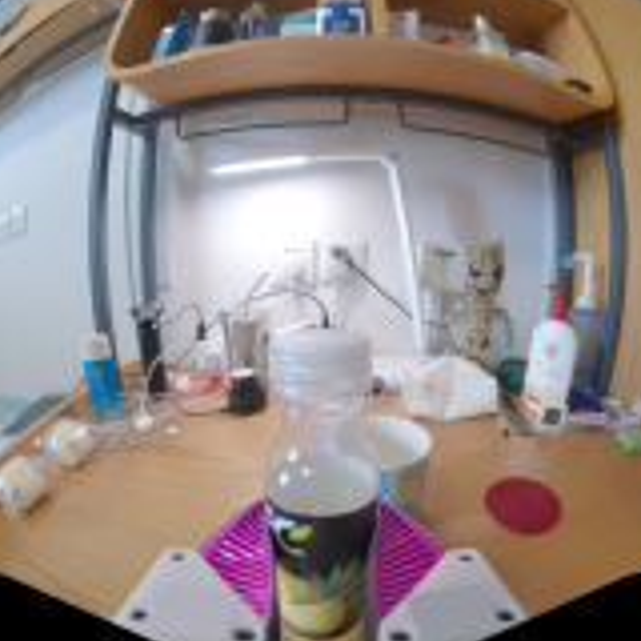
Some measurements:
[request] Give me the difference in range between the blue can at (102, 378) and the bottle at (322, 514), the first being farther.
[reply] About 31.6 centimeters.
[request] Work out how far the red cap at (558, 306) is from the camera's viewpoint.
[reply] It's roughly 41.9 centimeters from the lens.
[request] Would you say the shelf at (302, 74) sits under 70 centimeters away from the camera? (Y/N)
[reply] Y
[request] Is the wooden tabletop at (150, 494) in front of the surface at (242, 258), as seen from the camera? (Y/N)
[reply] Y
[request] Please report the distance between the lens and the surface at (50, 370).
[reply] I'd say 76.2 centimeters.
